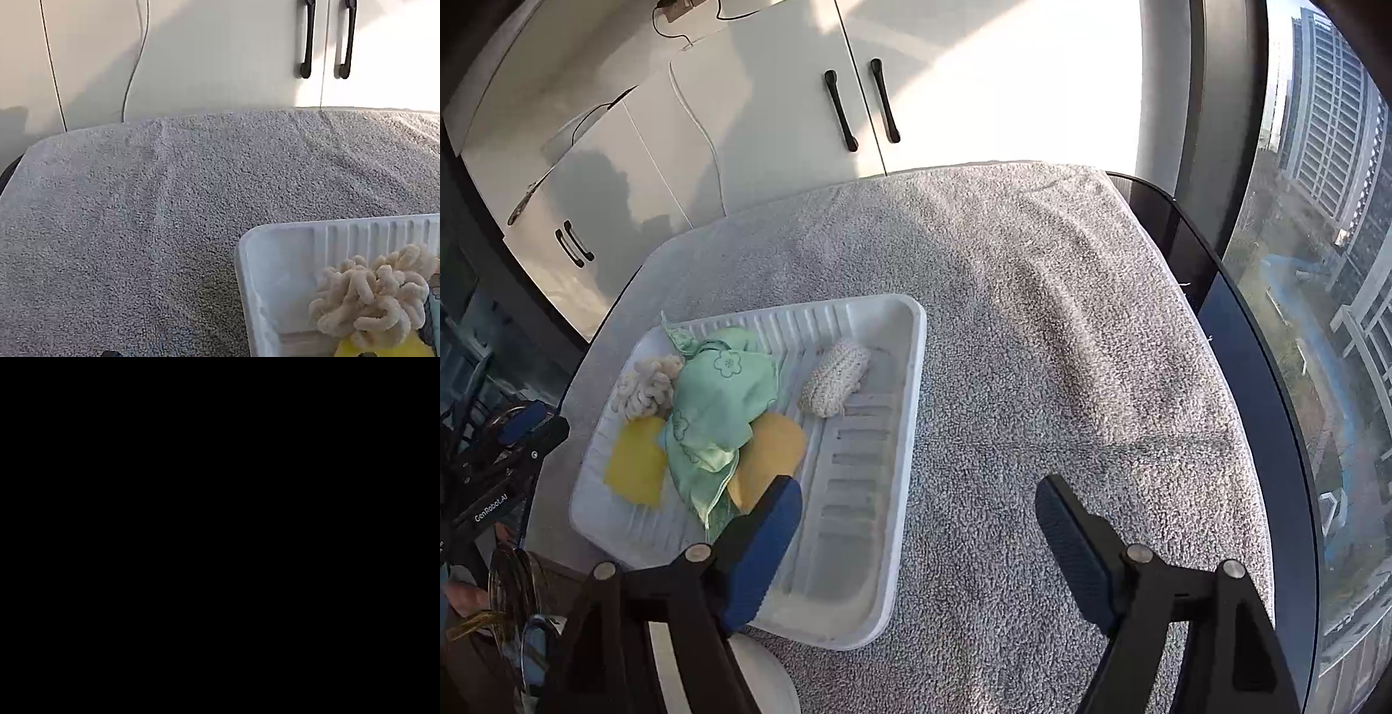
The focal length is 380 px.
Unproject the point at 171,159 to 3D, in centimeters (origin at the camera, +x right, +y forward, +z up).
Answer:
(-4.8, 37.6, 1.9)

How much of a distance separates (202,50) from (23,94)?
0.850 ft

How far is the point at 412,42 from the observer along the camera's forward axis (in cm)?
52.2

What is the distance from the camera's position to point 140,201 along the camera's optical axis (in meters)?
0.319

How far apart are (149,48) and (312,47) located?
0.218m

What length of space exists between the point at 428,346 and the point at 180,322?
0.462 feet

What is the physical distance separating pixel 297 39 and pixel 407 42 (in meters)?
0.180

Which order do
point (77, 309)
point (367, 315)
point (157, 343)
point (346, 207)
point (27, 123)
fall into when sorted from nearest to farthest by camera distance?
point (367, 315) < point (157, 343) < point (77, 309) < point (346, 207) < point (27, 123)

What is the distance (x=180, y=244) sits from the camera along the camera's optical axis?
27.3 centimetres

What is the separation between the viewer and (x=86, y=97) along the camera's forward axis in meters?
0.515

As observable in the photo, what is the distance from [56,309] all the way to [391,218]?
0.235 meters

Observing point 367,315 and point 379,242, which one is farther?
point 379,242

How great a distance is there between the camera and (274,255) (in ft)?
0.764

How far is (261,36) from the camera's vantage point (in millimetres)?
503

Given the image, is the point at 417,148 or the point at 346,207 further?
the point at 417,148

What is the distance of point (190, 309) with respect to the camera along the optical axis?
0.726ft

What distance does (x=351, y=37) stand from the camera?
1.635 ft

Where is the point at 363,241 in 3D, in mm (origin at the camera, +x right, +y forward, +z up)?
(96, 241, -39)

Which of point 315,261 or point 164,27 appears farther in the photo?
point 164,27

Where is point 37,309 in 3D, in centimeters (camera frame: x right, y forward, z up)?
(-12.4, 22.4, -8.1)

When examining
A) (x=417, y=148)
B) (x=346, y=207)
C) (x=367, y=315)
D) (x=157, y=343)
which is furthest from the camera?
(x=417, y=148)

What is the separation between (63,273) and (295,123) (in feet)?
1.004

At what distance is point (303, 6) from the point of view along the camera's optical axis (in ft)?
1.589
